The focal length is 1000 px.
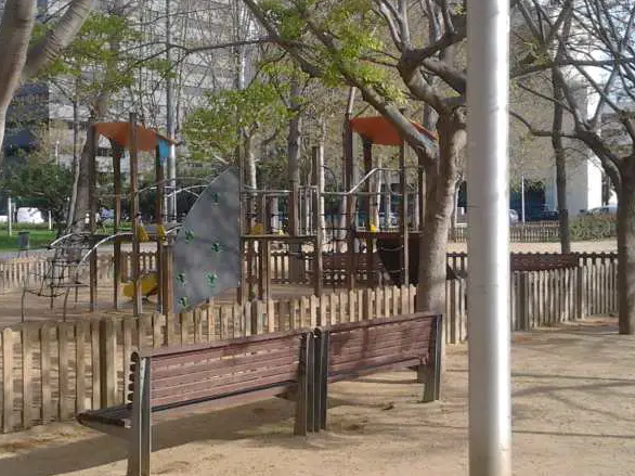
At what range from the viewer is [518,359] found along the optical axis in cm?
1296

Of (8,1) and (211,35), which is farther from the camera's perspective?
(211,35)

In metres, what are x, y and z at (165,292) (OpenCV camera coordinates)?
(-2.68, 0.95, 17.45)

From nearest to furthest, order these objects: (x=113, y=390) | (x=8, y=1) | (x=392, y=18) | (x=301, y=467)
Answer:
1. (x=8, y=1)
2. (x=301, y=467)
3. (x=113, y=390)
4. (x=392, y=18)

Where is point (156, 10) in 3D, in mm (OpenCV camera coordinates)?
(-5640, -7977, 34871)

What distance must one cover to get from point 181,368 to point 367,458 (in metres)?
1.65

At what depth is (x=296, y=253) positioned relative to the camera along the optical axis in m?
24.5

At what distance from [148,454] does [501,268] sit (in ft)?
9.38

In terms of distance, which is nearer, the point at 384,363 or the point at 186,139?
the point at 384,363

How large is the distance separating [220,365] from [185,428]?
5.11 feet

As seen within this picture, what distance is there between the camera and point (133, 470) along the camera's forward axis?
6983 mm

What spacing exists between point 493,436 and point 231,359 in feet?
8.14

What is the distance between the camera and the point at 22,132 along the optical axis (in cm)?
7026

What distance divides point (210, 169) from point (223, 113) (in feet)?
81.8

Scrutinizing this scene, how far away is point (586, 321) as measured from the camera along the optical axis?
17701 mm

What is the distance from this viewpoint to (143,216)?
6024cm

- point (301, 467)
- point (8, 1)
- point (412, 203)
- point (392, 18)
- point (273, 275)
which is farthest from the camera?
point (412, 203)

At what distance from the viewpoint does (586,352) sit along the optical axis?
44.5 ft

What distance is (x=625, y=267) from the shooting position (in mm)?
15232

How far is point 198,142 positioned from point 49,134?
24.1m

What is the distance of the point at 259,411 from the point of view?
9823 mm

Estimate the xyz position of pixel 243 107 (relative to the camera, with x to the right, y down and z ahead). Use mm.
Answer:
(-1700, -2971, 22852)

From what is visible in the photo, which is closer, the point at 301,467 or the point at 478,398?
the point at 478,398
